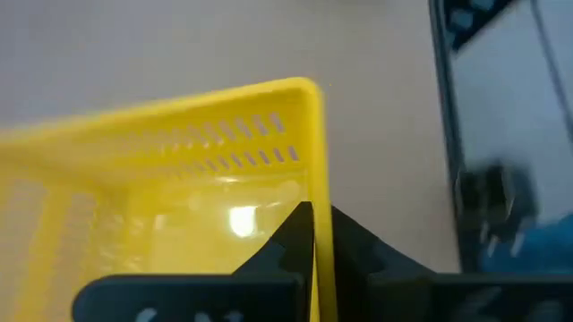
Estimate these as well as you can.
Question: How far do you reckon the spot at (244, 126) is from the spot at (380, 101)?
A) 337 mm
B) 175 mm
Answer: B) 175 mm

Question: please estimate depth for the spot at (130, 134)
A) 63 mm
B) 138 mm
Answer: B) 138 mm

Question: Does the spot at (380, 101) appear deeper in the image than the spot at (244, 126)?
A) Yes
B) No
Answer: A) Yes

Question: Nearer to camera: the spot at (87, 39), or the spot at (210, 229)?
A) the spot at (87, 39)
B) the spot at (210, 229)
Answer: B) the spot at (210, 229)

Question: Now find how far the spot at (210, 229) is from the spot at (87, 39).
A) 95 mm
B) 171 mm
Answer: B) 171 mm

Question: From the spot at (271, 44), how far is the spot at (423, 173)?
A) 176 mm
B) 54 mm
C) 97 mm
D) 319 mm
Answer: A) 176 mm

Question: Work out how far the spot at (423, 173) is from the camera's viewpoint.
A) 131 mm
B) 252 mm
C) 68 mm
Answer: B) 252 mm

